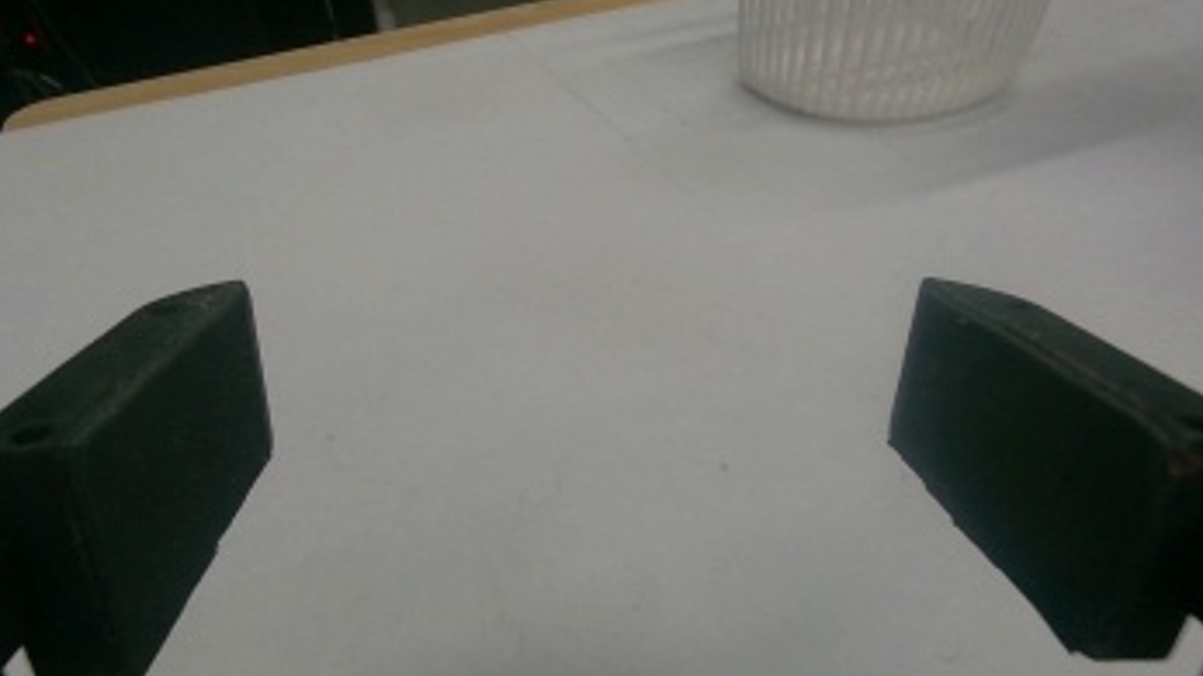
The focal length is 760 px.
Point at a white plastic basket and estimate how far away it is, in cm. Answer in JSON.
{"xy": [885, 32], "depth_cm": 28.7}
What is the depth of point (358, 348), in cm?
22.9
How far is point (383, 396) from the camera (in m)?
0.213
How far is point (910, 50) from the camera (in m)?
0.293
